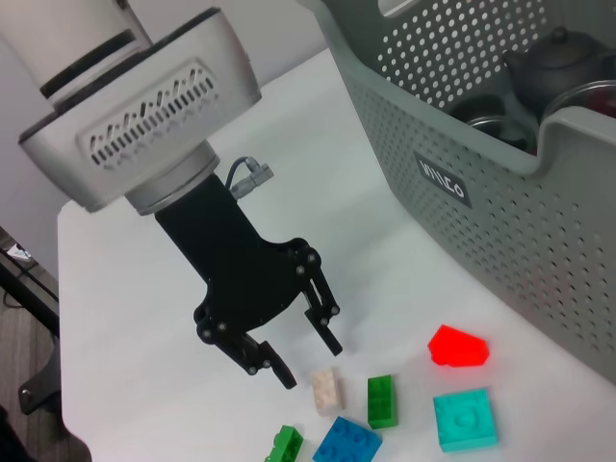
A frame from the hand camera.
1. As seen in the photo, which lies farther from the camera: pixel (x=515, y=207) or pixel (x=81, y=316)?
Between pixel (x=515, y=207) and pixel (x=81, y=316), the object deeper in the scene is pixel (x=81, y=316).
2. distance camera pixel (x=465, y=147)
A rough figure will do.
Pixel (x=465, y=147) lies at roughly 293 mm from the camera.
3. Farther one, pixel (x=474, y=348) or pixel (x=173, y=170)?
From the camera's viewpoint, the farther of pixel (x=474, y=348) and pixel (x=173, y=170) is pixel (x=474, y=348).
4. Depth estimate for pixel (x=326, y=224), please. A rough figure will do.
From the lens, pixel (x=326, y=224) is about 526 mm away.
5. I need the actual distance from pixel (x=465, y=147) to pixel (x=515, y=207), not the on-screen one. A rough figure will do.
Measured point to point, pixel (x=465, y=147) and pixel (x=515, y=207) are 38 mm apart.
